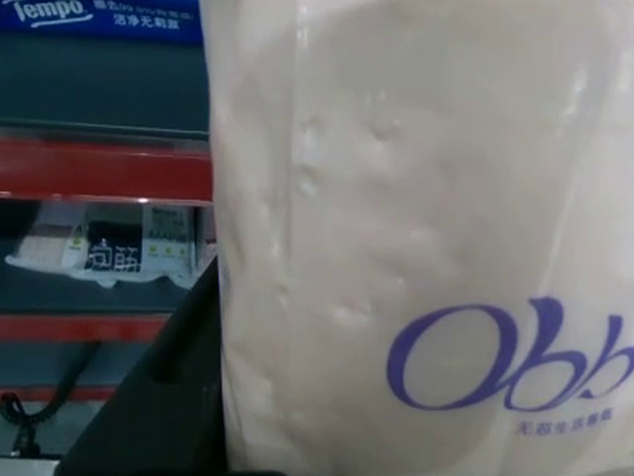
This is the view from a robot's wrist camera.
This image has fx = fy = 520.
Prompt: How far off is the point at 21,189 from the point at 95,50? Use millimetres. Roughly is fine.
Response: ~92 mm.

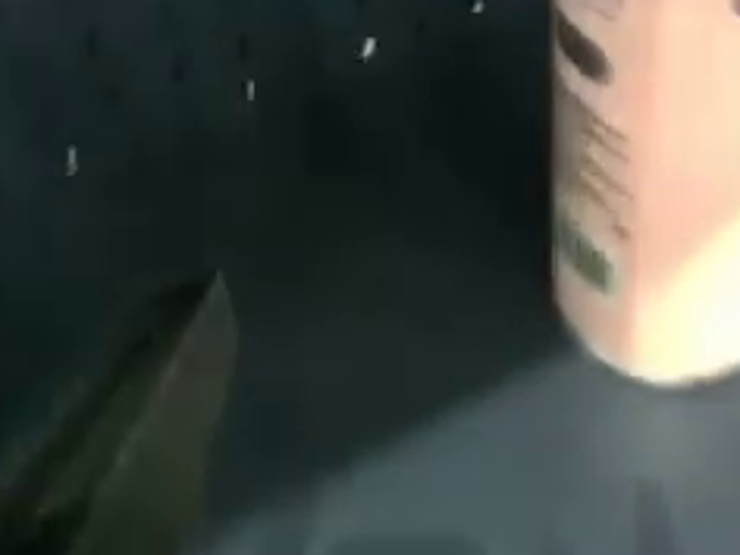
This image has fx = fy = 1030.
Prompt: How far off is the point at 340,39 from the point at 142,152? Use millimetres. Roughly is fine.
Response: ~90 mm.

